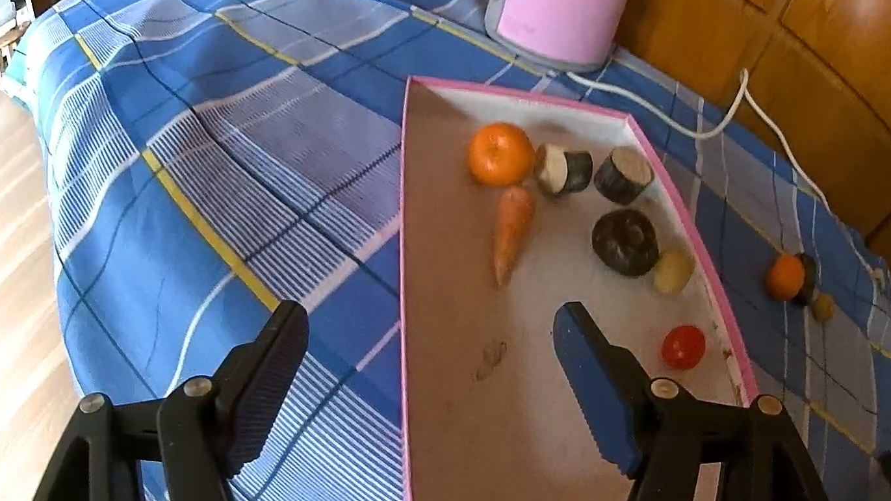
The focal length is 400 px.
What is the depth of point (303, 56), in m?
0.324
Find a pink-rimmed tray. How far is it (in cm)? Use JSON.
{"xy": [514, 500], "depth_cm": 12.5}
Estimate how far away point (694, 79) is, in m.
0.437
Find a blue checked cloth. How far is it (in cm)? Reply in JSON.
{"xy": [218, 127], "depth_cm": 24.2}
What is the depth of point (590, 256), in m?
0.218
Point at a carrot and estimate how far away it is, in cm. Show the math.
Location: (514, 218)
Edges: (505, 283), (519, 186)
Size in pixels = √((519 - 505)² + (283 - 186)²) = 98 px
True size ≈ 5.4 cm
Depth = focal length × true size / size in pixels = 400 × 5.4 / 98 = 22.0 cm
